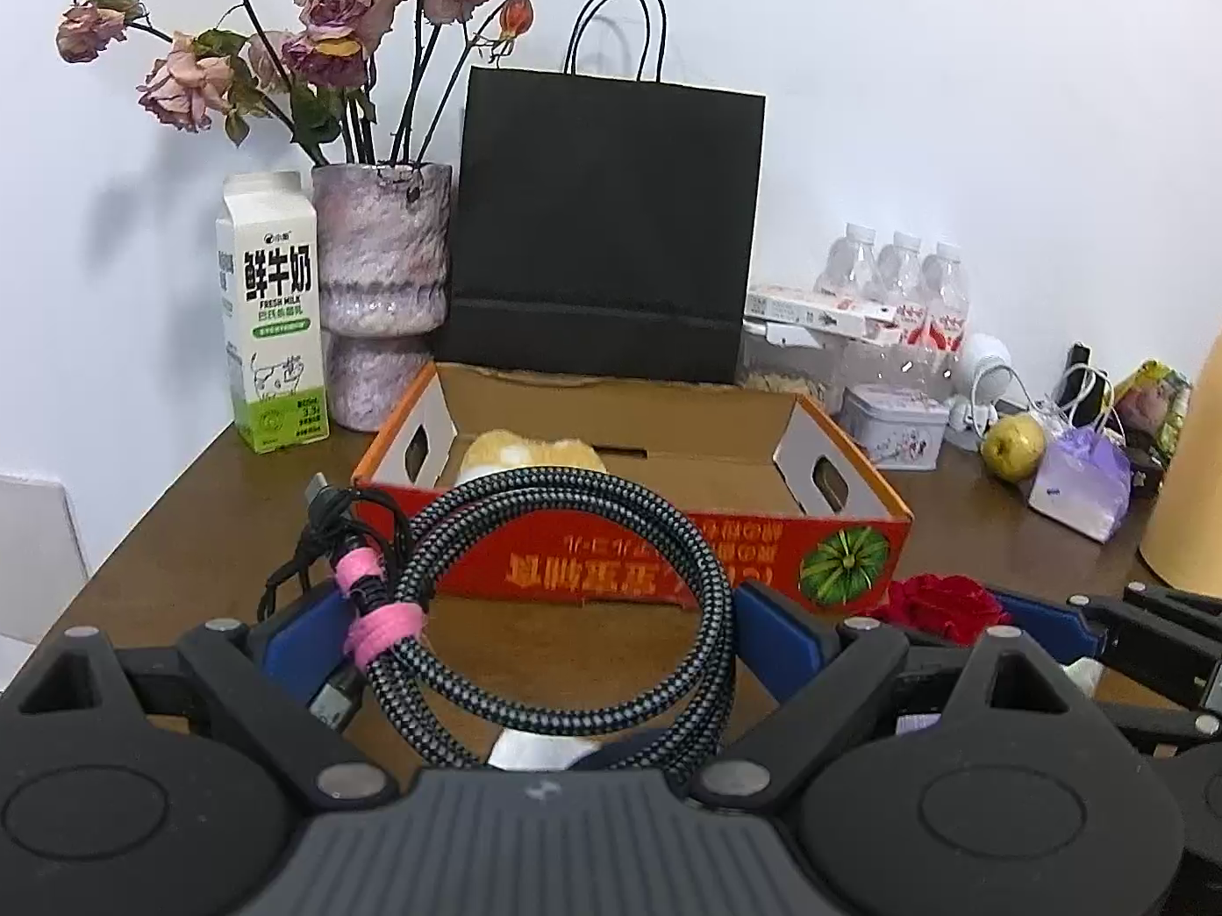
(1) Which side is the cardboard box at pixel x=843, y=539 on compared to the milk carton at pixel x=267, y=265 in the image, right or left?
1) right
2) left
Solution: 1)
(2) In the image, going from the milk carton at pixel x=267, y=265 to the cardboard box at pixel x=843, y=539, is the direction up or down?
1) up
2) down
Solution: 2)
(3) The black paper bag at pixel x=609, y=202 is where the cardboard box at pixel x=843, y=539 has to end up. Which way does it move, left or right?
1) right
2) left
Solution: 2)
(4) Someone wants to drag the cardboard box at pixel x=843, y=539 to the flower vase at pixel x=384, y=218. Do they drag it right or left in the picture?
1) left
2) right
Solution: 1)
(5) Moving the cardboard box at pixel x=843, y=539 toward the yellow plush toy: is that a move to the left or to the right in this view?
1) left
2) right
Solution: 1)
